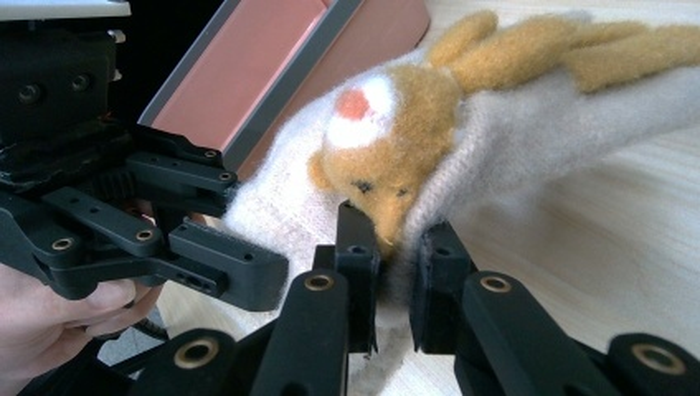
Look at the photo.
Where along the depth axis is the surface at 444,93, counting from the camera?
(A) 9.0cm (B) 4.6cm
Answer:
A
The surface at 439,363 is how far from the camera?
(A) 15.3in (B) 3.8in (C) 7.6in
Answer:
C
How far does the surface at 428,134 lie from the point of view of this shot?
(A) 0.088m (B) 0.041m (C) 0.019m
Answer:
A
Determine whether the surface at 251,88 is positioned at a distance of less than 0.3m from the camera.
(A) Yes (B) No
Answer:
B
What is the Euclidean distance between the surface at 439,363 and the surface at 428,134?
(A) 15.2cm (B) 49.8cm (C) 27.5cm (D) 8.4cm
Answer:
A
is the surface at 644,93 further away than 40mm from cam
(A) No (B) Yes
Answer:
B
